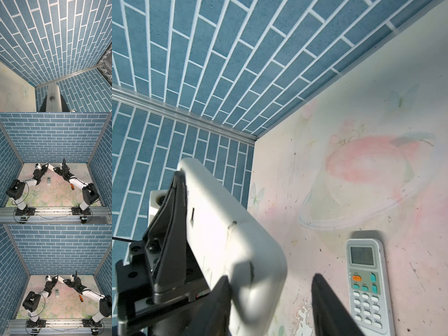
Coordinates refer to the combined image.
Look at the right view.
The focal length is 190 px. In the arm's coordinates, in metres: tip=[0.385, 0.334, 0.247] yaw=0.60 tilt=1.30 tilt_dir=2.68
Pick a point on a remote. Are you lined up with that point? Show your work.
Remote: at (366, 286)
Where the gripper would land if lowered vertically: (266, 284)
Offset right in the image ~ -0.096 m (as if seen from straight overhead; perspective puts the point's pixel right of the landing spot)
Offset up in the image ~ 0.004 m
Image right, in the arm's axes = (cos(yaw), sin(yaw)) = (cos(0.60), sin(0.60)) = (0.825, 0.565)
Image up, in the arm's axes = (-sin(yaw), cos(yaw)) = (-0.565, 0.825)
Move = offset right * image right + offset up * image up = -0.096 * (0.825, 0.565) + 0.004 * (-0.565, 0.825) = (-0.081, -0.051) m
Target = tip + move = (0.385, 0.334) + (-0.081, -0.051) = (0.304, 0.283) m
Distance to move = sqrt((-0.081)**2 + (-0.051)**2) = 0.096 m
Lined up (within 0.02 m)? 0.096 >= 0.02, so no
